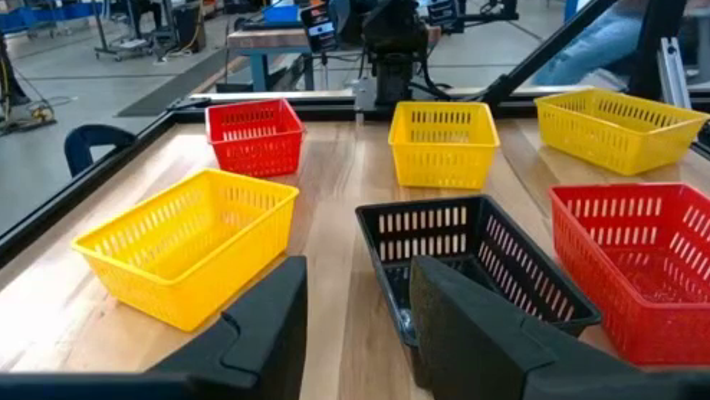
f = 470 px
What's the range from the camera to pixel (6,108)? Answer in a sentence.
=> The distance between the camera and pixel (6,108) comes out to 3.48 m.
Checking: how far is pixel (681,16) from pixel (25,62)? Answer in a sentence.
=> The vector from pixel (681,16) to pixel (25,62) has a length of 6.01 m.
From the camera's point of view, is pixel (158,130) more than 1 m away?
=> no
Which is nearer to us in this shot, pixel (22,196) or pixel (15,158)? Answer in a sentence.
=> Between pixel (22,196) and pixel (15,158), the lens is nearest to pixel (22,196).
If I'm looking through this camera, how far away is pixel (194,32)? Answer in a sentence.
=> The estimated depth of pixel (194,32) from the camera is 4.37 m.
Where along the depth axis is pixel (681,16), counting from the camera? Answer in a sentence.
=> From the lens, pixel (681,16) is about 0.68 m away.
Estimate the distance between the camera and pixel (25,62). Answer in a sentence.
=> Pixel (25,62) sits 4.86 m from the camera.
